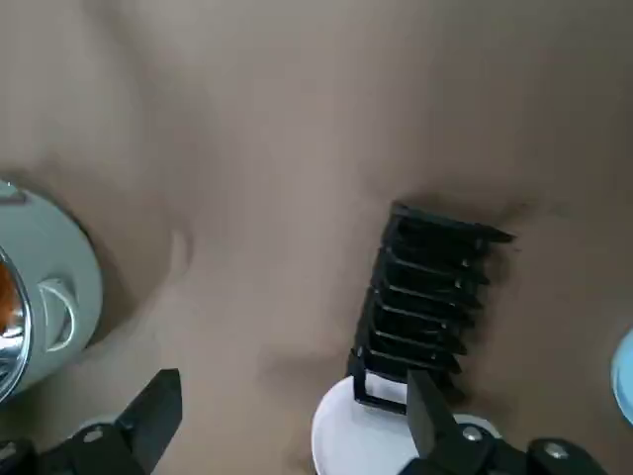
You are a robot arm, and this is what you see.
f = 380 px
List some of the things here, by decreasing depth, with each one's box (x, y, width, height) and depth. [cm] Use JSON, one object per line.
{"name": "black dish rack", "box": [348, 203, 165, 211], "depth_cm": 44.5}
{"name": "white pot", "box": [0, 181, 103, 220], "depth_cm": 40.3}

